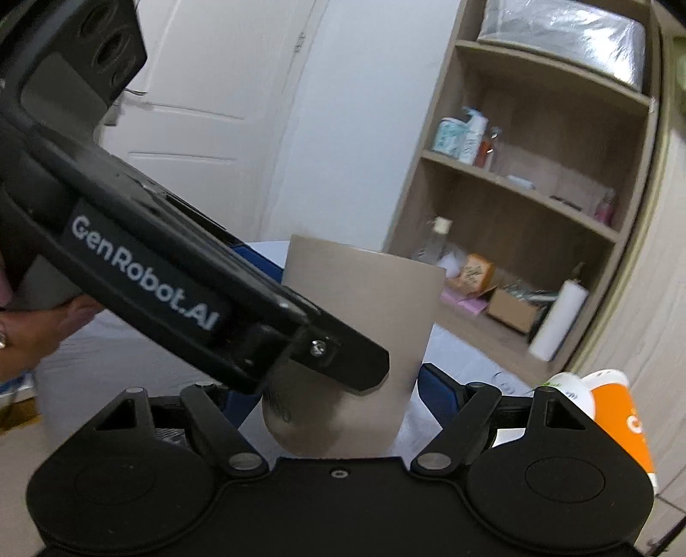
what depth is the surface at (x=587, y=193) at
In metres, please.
It's 0.626 m away.
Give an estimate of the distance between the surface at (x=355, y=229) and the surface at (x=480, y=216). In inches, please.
It comes to 21.3 in.
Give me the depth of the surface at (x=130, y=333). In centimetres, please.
Depth: 22.1 cm.
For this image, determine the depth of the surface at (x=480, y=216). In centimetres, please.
84.5 cm or so.
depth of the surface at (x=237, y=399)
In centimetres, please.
Looks like 10.5 cm.
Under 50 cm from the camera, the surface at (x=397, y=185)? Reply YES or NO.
NO
